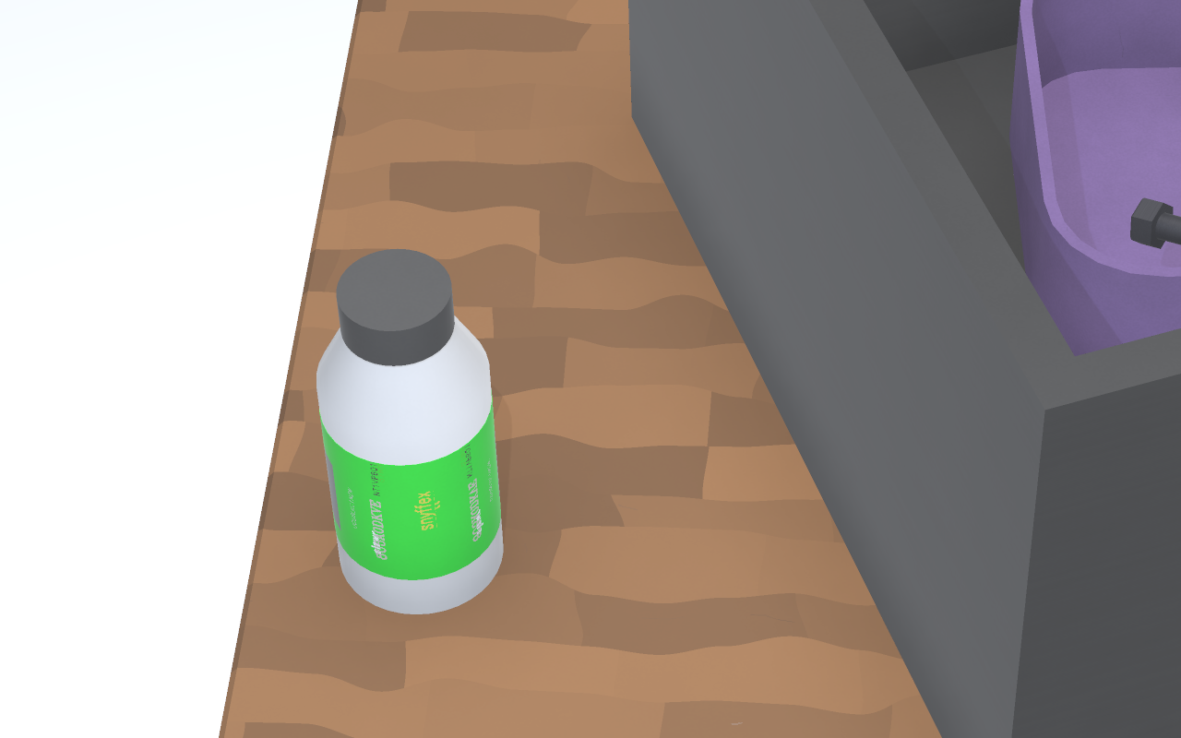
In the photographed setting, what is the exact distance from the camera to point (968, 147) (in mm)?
1036

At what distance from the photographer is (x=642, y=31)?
3.318ft

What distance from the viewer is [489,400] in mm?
882

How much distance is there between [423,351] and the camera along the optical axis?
0.85 m

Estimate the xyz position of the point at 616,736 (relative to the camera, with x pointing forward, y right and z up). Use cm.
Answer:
(88.7, 0.7, -9.9)

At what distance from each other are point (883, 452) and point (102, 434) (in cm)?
98.4

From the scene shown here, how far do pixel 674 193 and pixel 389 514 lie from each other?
18.4 centimetres

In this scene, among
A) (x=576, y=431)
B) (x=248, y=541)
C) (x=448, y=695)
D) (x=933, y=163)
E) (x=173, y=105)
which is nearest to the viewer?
(x=933, y=163)

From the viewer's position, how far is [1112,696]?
82.2 centimetres

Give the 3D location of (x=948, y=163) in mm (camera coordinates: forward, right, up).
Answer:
(788, 85, 49)

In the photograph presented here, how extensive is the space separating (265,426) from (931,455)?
3.278 feet

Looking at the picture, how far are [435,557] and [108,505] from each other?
0.88 metres

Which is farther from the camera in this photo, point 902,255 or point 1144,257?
point 1144,257

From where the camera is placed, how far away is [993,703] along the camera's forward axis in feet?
2.72

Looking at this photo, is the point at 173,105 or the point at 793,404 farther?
the point at 173,105

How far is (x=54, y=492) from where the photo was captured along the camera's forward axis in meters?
1.76

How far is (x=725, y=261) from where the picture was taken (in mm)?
982
